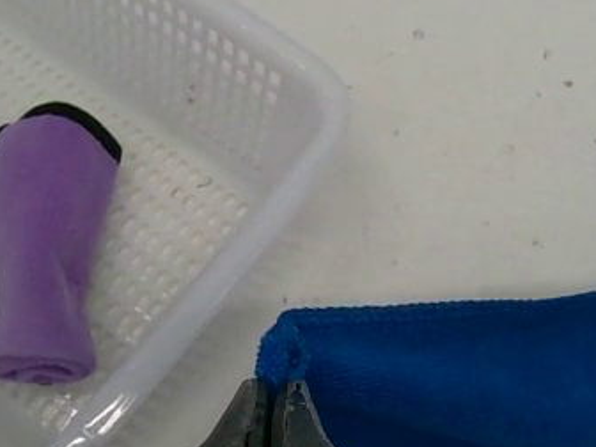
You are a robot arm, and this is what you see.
how much further back is the surface at 2,61 compared to the surface at 231,48
Round it. Use a full sentence. -> How much farther the surface at 2,61 is than the surface at 231,48 from the camera: 10 cm.
Let me know whether the surface at 588,387 is farther from the camera than 80 cm. (yes/no) -> No.
Which is the closer of the two, the surface at 6,156 or the surface at 588,94? Use a full sentence. -> Of the surface at 6,156 and the surface at 588,94, the one in front from the camera's view is the surface at 6,156.
Can you tell how far the surface at 456,2 is from the camera? Round it. Use a full sentence. -> From the viewpoint of this photo, the surface at 456,2 is 50 cm away.
The surface at 533,48 is how far from the camera? Round it. Use a full sentence. -> Relative to the camera, the surface at 533,48 sits at a depth of 48 cm.
Give the 3D distance separating the surface at 2,61 and the surface at 231,48. Round it. Use a full sentence. -> A straight line from the surface at 2,61 to the surface at 231,48 would be 19 cm long.
